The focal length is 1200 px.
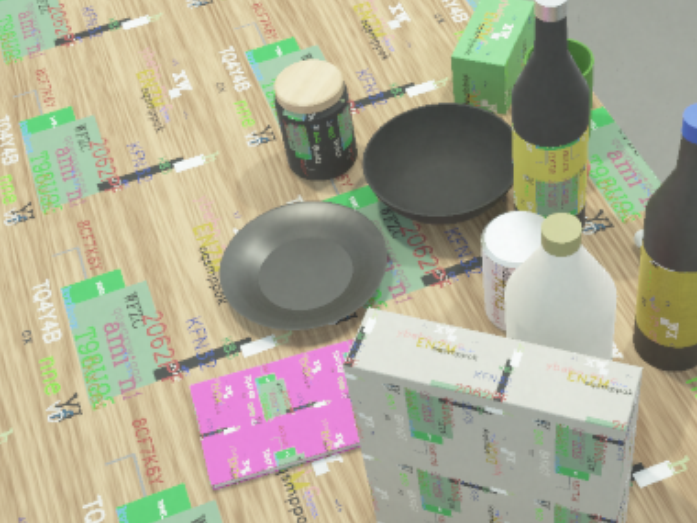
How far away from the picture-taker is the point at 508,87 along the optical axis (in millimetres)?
1409

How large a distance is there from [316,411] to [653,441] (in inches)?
12.72

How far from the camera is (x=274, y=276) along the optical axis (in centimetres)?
130.0

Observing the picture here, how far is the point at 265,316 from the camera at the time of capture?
1250mm

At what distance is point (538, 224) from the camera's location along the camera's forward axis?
1160 millimetres

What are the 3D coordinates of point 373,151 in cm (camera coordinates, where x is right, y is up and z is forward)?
(2.8, 12.3, 134.8)

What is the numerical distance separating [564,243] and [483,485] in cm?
21.3

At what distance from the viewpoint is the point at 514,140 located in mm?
1202

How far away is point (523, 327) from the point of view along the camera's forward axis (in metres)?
0.929

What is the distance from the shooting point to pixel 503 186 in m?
1.318

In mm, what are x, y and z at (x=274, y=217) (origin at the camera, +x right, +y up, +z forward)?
(-82, 49, 1338)

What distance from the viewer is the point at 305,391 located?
1.189 meters

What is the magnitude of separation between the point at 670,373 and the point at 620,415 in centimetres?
34.9

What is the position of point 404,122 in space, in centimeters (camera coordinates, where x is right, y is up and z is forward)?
(6.4, 15.9, 137.2)

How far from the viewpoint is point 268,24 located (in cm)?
159.2

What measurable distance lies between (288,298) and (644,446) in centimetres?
40.1
